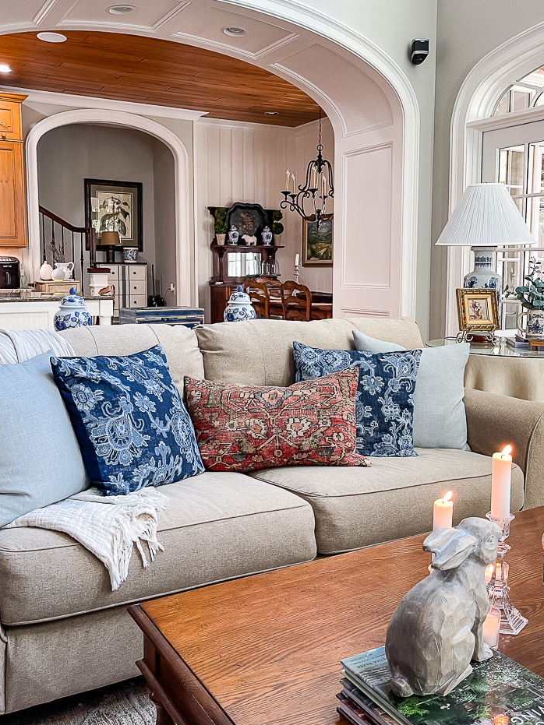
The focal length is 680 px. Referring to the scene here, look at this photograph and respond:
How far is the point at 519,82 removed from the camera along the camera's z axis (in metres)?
4.33

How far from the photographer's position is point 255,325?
8.86 feet

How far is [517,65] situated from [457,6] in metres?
0.66

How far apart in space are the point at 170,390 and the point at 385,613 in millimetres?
1134

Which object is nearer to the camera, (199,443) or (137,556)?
(137,556)

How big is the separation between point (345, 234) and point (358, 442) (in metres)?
3.09

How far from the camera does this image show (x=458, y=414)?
2.63m

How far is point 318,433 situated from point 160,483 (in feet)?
1.83

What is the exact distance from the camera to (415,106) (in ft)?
15.3

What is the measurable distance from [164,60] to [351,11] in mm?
2183

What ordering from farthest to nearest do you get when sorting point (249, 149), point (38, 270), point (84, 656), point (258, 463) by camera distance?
1. point (249, 149)
2. point (38, 270)
3. point (258, 463)
4. point (84, 656)

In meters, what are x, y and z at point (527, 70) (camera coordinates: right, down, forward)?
(1.60, -1.83, 4.21)

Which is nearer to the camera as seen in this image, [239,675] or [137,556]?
[239,675]

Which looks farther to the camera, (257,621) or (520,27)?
(520,27)

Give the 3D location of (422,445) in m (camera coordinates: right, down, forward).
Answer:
(0.58, 0.32, 2.65)

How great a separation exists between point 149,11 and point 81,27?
53 cm

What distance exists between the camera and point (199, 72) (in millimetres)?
6227

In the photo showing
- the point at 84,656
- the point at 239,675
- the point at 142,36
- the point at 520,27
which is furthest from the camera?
the point at 142,36

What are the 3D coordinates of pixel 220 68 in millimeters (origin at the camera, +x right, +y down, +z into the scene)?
(-469, -2658, 6106)

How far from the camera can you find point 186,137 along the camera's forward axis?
798 cm

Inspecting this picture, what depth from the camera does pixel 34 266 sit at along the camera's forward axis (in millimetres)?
7115

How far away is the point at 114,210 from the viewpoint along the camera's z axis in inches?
354

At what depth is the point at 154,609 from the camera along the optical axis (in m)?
1.35
